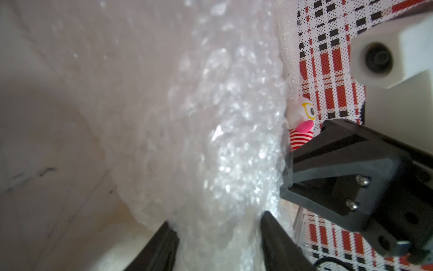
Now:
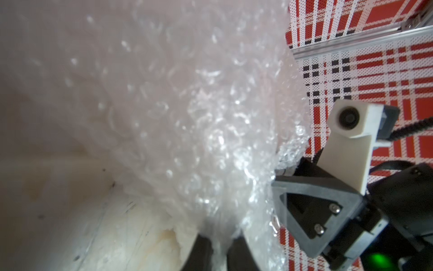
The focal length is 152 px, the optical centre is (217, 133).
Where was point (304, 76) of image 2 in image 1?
[316, 14]
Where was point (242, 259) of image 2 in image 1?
on the gripper
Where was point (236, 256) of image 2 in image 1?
on the gripper
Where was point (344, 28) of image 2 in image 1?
out of view
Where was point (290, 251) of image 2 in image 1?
[321, 217]
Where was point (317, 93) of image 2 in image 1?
[335, 31]
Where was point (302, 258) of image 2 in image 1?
[336, 222]
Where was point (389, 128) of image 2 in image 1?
out of view
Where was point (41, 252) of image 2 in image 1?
out of view
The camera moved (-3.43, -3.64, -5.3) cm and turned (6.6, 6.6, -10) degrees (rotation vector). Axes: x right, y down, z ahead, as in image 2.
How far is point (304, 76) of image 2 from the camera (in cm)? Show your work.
In image 1: (316, 14)
Lens distortion: small, but non-square pixels can throw off triangulation
Estimated depth ≈ 67.5 cm
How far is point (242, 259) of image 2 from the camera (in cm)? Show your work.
In image 1: it moves with the camera, so can't triangulate
Estimated depth ≈ 6.0 cm
